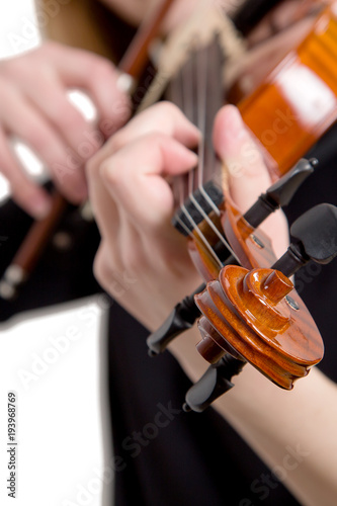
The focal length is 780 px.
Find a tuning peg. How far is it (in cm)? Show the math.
Pixel: (279, 192)
Endpoints: (248, 223), (315, 159)
Apparent size = √((315 − 248)² + (223 − 159)²) = 93 px
Physical size ≈ 3.6 cm
Depth = focal length × physical size ÷ apparent size = 780 × 3.6 ÷ 93 = 30.2 cm
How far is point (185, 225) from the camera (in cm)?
33.1
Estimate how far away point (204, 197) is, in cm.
33.0
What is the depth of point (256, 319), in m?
0.256
